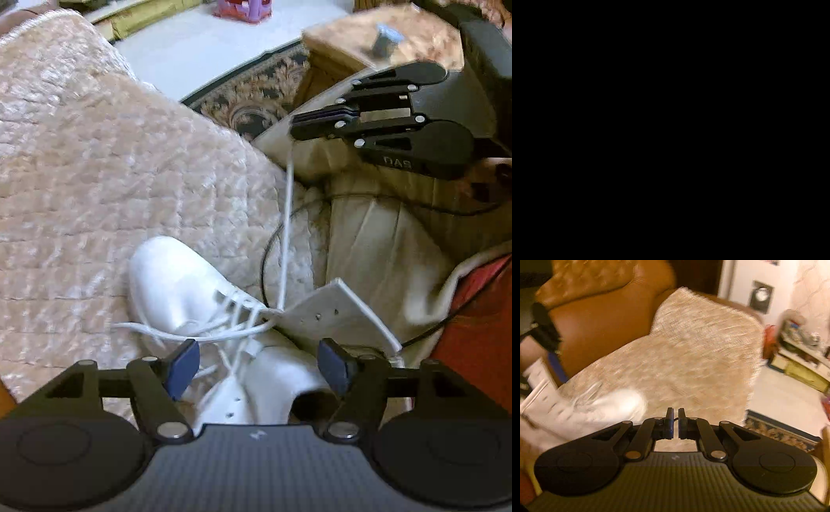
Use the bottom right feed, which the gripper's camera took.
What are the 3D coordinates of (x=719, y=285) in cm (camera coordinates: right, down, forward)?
(50.1, -116.6, 137.5)

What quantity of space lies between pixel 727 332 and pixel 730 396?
29.6 centimetres

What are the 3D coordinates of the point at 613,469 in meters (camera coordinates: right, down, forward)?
(-0.027, 0.035, 0.048)

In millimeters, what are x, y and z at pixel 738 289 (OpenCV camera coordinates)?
(693, -1073, 1268)

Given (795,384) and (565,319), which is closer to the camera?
(565,319)

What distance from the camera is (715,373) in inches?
19.43

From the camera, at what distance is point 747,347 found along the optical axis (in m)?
0.55

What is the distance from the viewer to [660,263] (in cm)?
67.5

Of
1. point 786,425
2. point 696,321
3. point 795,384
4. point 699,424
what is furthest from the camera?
point 795,384

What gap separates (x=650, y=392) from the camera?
39.3cm

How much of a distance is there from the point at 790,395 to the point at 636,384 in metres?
1.41

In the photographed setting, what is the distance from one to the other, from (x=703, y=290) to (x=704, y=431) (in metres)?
2.04

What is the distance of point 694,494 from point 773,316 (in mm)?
1884

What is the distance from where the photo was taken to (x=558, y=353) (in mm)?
347

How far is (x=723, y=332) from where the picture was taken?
56.8 centimetres

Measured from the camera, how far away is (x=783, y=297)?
1123 millimetres

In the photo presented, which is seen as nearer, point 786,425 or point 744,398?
point 744,398

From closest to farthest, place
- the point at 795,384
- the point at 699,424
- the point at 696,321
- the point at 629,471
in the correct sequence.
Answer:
the point at 629,471, the point at 699,424, the point at 696,321, the point at 795,384

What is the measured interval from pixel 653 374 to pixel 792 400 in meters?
1.32

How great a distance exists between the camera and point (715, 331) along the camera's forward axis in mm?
581

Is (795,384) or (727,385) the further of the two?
(795,384)

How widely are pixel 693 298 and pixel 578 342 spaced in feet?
1.84

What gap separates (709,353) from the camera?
0.60 meters
